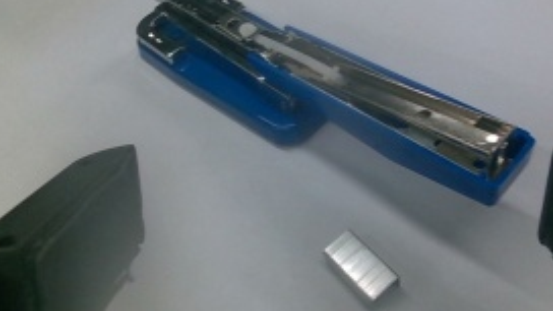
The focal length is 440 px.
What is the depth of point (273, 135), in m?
0.191
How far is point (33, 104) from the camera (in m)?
0.249
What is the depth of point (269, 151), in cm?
19.3
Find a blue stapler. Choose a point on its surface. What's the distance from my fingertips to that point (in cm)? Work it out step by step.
Where the fingertips would meet: pixel (335, 159), depth ~ 11.2 cm
Blue stapler: pixel (269, 74), depth ~ 18.5 cm
Forward = object depth - fingertip depth = 18.5 - 11.2 = 7.3 cm
Right of the fingertips ~ -2.2 cm
Down from the fingertips ~ -3.1 cm
Straight-line distance = sqrt(forward**2 + right**2 + down**2) = sqrt(7.3**2 + (-2.2)**2 + (-3.1)**2) = 8.2 cm
